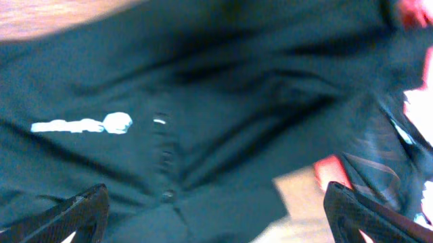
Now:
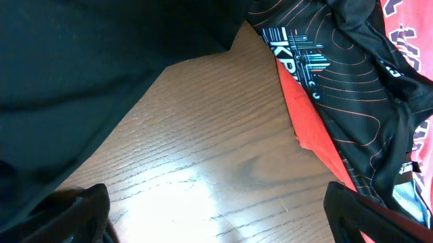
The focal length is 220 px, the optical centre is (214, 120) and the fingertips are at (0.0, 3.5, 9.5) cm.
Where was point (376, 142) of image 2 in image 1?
[391, 190]
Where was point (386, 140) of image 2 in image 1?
[401, 189]
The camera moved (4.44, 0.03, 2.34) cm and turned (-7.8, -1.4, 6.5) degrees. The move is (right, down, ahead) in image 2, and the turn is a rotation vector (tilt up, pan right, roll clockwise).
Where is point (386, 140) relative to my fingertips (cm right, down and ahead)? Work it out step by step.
Same point in image 1: (401, 189)
Lens distortion: small
With the camera's turn undone = (401, 189) rotated by (7.8, 1.4, -6.5) degrees = (410, 137)
Disparity in x = 410 − 386 = 24 px
Pixels from centre = 410 − 214 = 196 px
Depth = (focal length × move right − pixels from centre × move ahead) / disparity = (220 × 4.44 − 196 × 2.34) / 24 = (976.8 − 458.64) / 24 = 518.16 / 24 = 21.6 cm
Right of the camera ≈ 17.1 cm
Down from the camera ≈ 2.0 cm
From the fingertips = (right, down, depth) − fingertips = (17.1, 2.0, 21.6) − (0.0, 3.5, 9.5) = (17.1, -1.5, 12.1) cm
Between the fingers? no
